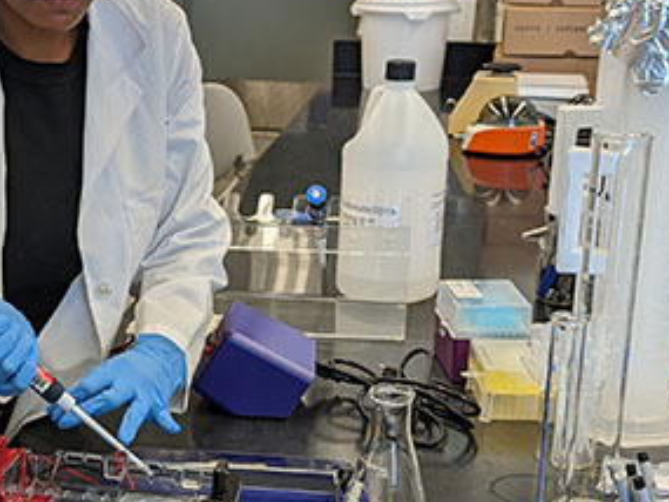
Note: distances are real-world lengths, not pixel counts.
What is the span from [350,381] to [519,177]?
54.7 inches

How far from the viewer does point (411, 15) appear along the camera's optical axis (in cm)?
366

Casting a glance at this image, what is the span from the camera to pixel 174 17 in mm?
1783

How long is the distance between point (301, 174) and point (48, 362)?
4.38ft

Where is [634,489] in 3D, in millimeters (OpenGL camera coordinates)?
(279, -225, -1235)

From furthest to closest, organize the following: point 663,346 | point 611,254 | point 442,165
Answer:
point 442,165
point 663,346
point 611,254

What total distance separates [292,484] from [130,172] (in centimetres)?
56

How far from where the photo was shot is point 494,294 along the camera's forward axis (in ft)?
5.95

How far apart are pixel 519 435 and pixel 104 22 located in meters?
0.76

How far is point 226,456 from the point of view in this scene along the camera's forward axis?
4.53ft

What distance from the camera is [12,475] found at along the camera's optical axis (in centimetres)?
123

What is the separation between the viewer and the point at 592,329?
130 cm

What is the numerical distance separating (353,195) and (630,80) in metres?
0.52

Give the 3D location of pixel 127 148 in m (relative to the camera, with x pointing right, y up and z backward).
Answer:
(-0.28, 0.14, -1.71)

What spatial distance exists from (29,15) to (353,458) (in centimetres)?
67

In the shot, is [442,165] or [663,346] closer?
[663,346]

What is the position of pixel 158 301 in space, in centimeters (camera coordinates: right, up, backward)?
(-22, -6, -161)

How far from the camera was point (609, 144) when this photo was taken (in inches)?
51.3

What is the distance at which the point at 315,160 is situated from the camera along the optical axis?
3.07m

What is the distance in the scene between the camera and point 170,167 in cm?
179

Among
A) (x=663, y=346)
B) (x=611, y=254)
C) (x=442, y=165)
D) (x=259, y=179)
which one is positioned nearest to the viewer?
(x=611, y=254)

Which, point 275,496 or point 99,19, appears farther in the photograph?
point 99,19

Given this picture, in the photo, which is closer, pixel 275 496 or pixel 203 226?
pixel 275 496
